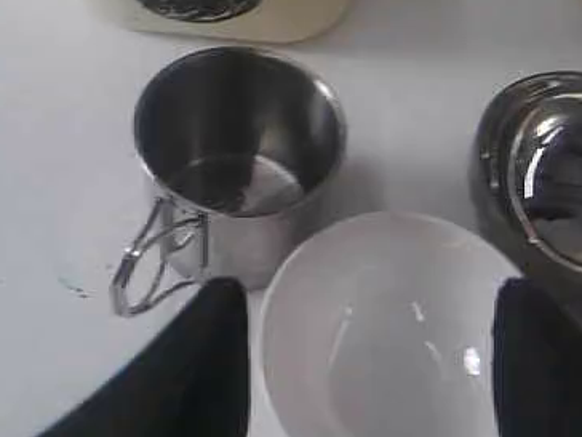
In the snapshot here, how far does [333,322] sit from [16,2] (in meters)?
0.244

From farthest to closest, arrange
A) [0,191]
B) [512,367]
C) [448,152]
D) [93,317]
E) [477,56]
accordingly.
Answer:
[477,56] → [448,152] → [0,191] → [93,317] → [512,367]

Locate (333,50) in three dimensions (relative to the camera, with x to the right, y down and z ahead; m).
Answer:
(0.023, -0.094, 0.435)

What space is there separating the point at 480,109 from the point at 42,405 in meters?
0.256

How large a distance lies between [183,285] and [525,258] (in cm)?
14.7

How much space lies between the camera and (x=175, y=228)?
1.059 ft

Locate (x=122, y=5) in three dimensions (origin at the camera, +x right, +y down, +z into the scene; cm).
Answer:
(-8.6, -10.8, 40.1)

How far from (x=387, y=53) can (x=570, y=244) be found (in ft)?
0.511

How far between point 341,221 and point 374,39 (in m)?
0.151

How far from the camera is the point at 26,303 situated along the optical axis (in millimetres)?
339

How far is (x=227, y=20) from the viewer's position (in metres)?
0.404

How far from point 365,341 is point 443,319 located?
37mm

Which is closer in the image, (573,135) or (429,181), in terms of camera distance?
(573,135)

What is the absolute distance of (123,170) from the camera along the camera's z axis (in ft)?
1.240

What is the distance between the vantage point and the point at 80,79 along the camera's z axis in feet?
1.329

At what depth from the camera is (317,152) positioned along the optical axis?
34.9cm

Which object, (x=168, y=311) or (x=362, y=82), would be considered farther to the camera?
(x=362, y=82)

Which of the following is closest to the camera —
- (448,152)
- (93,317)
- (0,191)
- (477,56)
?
(93,317)

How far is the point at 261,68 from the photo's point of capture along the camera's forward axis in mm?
335

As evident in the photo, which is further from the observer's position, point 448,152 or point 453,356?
point 448,152

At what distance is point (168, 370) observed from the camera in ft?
0.302

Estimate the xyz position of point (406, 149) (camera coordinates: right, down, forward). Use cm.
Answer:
(6.0, -3.5, 40.2)

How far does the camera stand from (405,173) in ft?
1.293
